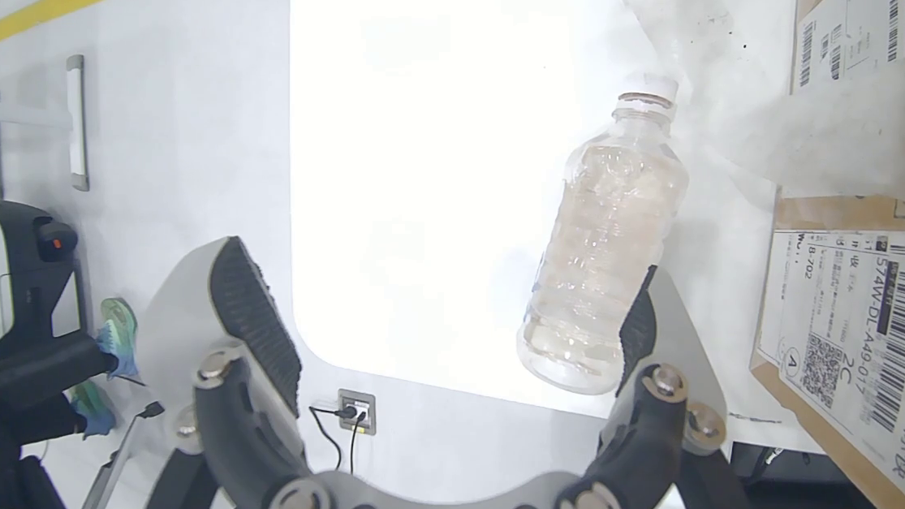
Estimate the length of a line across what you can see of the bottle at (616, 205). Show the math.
Real size ≈ 17.9 cm
Endpoints: (554, 385), (661, 76)
Apparent size = √((661 - 554)² + (385 - 76)²) = 327 px
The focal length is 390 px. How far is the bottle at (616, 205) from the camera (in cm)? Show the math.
Depth = focal length · real size / apparent size = 390 · 17.9 / 327 = 21.3 cm
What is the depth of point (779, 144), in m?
0.223
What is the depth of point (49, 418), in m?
1.241
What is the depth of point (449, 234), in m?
0.295
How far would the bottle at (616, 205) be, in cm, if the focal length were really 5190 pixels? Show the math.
Depth = focal length · real size / apparent size = 5190 · 17.9 / 327 = 284.1 cm
